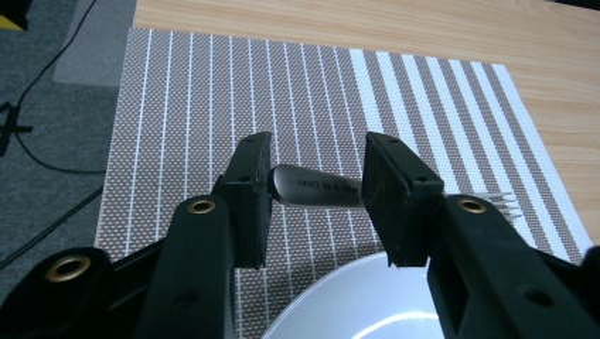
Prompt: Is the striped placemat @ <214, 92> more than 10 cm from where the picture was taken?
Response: Yes

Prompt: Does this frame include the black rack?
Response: No

